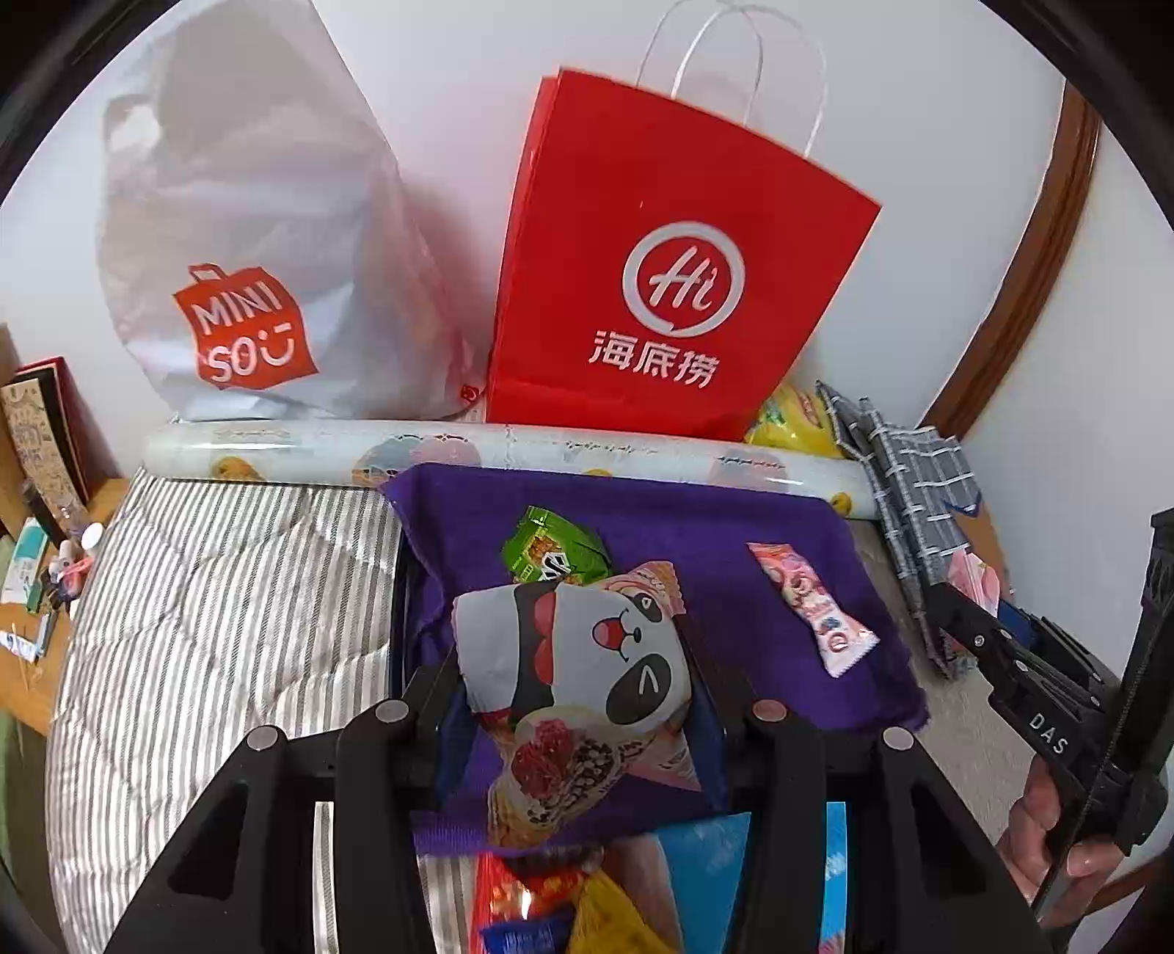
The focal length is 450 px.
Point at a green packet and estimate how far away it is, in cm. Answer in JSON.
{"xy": [552, 547], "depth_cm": 21.9}
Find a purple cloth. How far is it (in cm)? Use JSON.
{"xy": [661, 529], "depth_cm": 31.0}
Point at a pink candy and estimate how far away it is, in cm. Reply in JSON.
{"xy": [811, 606], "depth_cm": 27.5}
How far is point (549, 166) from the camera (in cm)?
19.6
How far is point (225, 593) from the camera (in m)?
0.201
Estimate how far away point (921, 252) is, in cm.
35.4
